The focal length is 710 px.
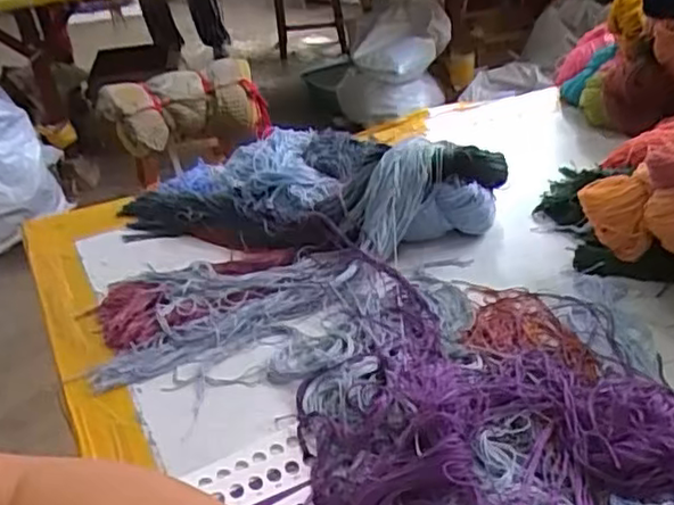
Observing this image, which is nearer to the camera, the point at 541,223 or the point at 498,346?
the point at 498,346

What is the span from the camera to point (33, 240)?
82.6 centimetres

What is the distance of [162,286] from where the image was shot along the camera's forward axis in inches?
27.48

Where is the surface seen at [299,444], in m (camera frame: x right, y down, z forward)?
(-0.026, 0.140, 0.512)

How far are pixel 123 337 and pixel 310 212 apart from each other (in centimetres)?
21.9

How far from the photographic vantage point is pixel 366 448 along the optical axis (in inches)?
18.69

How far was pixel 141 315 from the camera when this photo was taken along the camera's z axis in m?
0.658

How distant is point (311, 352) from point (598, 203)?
0.301m

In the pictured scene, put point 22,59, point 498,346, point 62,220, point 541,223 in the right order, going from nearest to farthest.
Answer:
point 498,346 < point 541,223 < point 62,220 < point 22,59

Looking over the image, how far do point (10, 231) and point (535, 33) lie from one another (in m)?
1.947

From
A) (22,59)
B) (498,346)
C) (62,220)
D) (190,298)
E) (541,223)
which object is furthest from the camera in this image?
(22,59)

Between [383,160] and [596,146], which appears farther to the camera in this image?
[596,146]

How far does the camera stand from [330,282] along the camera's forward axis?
66.6 centimetres

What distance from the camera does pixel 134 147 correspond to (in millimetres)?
1937

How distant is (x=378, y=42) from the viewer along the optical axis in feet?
8.347

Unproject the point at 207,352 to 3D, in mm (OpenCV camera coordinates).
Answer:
(-109, 87, 616)

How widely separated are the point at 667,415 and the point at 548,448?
79 millimetres

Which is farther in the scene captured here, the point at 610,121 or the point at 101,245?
the point at 610,121

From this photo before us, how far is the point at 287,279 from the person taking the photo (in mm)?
677

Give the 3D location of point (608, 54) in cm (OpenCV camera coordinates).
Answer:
(39.5, -28.7, 100.4)

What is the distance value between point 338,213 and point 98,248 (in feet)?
0.919

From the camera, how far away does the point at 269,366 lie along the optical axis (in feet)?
1.939

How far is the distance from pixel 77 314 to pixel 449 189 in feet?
1.255
